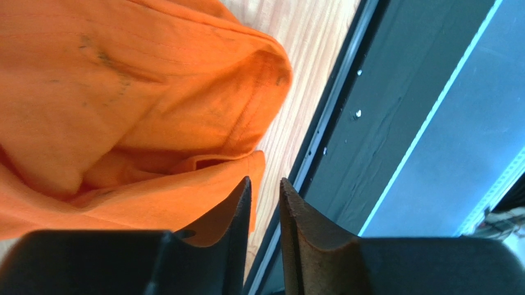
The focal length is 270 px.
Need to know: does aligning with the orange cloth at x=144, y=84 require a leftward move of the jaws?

yep

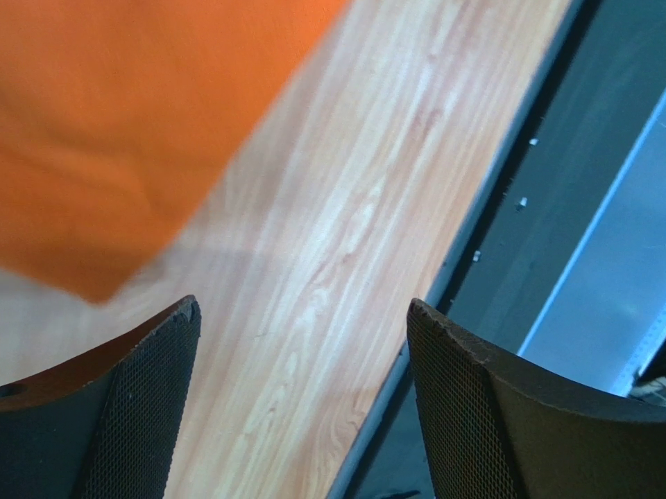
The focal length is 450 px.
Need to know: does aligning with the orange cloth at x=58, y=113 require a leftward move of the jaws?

yep

